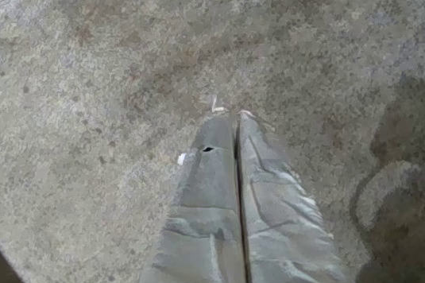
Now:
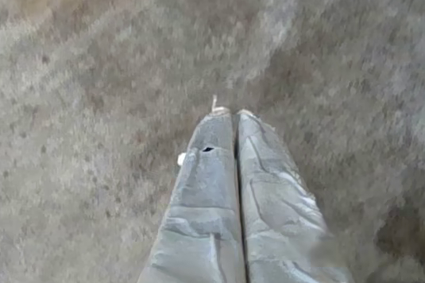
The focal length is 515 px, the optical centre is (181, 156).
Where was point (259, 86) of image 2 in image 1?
[270, 9]
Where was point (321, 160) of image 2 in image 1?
[340, 95]
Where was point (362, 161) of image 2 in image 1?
[388, 96]
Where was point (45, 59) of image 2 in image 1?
out of view
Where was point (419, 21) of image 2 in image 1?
out of view
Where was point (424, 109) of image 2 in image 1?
out of view
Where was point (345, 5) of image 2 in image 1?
out of view
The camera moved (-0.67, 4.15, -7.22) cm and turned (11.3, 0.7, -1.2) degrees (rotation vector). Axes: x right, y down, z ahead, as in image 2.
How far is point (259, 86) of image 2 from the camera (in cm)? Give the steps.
In image 1: (270, 9)
Lens distortion: small
Corrected for the turn = (270, 9) rotated by (-11.3, -0.7, 1.2) degrees = (262, 116)
Shift in y = 116 - 86 = 30 px
Pixels from centre = 116 - 156 = -40 px
Depth = (focal length × move down - pixels from centre × move ahead) / shift = (515 × 4.15 - (-40) × (-7.22)) / 30 = (2137.25 - 288.8) / 30 = 1848.45 / 30 = 61.6 cm
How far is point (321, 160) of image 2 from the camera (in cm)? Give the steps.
In image 1: (340, 95)
Lens distortion: small
Corrected for the turn = (340, 95) rotated by (-11.3, -0.7, 1.2) degrees = (333, 200)
Shift in y = 200 - 160 = 40 px
Pixels from centre = 200 - 156 = 44 px
Depth = (focal length × move down - pixels from centre × move ahead) / shift = (515 × 4.15 - 44 × (-7.22)) / 40 = (2137.25 - (-317.68)) / 40 = 2454.93 / 40 = 61.4 cm
